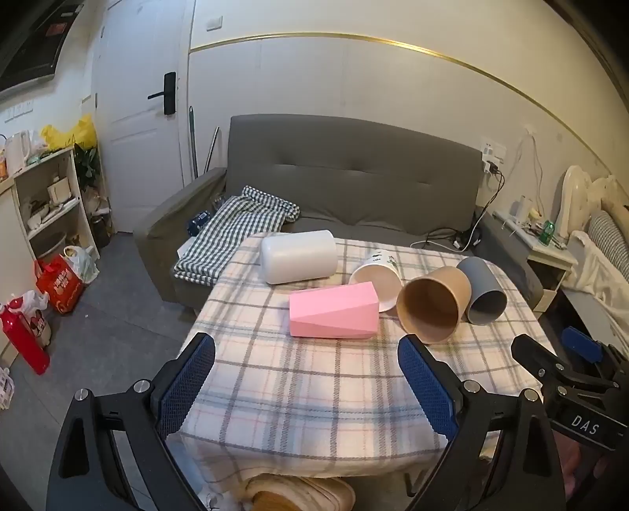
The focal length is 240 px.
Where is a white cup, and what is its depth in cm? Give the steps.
Pixel: (299, 256)
Edge pixels: (259, 260), (338, 253)
Size in pixels = sqrt((338 - 259)^2 + (260 - 253)^2) = 79 px
Real size ≈ 10.9 cm
Distance from the camera = focal length * real size / size in pixels = 240 * 10.9 / 79 = 33.1 cm
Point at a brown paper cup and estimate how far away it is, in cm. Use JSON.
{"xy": [434, 309], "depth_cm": 32.5}
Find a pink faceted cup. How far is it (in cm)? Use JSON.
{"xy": [333, 311], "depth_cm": 24.9}
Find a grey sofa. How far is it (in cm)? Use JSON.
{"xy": [346, 173], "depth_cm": 93.8}
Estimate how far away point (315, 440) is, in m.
0.178
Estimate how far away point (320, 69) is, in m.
0.789
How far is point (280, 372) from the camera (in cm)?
23.8
